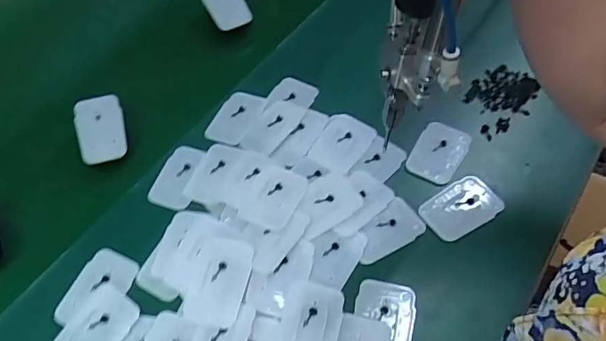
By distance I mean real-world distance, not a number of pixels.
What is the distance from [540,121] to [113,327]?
446mm

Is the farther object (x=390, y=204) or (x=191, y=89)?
(x=191, y=89)

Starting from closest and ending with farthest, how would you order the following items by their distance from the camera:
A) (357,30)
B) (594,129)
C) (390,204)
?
(594,129), (390,204), (357,30)

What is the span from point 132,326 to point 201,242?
0.086 metres

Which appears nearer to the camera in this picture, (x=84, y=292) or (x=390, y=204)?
(x=84, y=292)

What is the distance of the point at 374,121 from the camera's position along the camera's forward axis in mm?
500

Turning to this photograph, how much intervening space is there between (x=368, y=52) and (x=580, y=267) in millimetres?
416

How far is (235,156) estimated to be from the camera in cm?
47.4

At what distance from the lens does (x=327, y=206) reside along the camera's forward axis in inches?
16.86

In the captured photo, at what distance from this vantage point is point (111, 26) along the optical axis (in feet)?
2.592

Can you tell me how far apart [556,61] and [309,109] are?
0.776ft

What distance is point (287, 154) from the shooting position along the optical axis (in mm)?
474

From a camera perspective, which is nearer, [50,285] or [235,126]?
[50,285]

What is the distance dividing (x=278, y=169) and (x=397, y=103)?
0.539 ft

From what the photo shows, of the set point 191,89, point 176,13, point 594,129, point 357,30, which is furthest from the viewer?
point 191,89

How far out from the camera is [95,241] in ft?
1.373

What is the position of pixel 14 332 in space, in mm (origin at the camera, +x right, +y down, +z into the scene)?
(-237, 133, 377)

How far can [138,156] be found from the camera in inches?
19.47

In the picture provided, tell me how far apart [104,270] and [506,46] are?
18.01 inches

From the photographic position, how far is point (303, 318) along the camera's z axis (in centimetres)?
37.4

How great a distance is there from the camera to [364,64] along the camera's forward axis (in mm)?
650

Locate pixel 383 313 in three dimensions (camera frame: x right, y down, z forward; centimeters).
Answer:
(6.4, 11.4, 38.6)

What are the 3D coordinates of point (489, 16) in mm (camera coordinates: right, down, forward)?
(180, -149, 485)
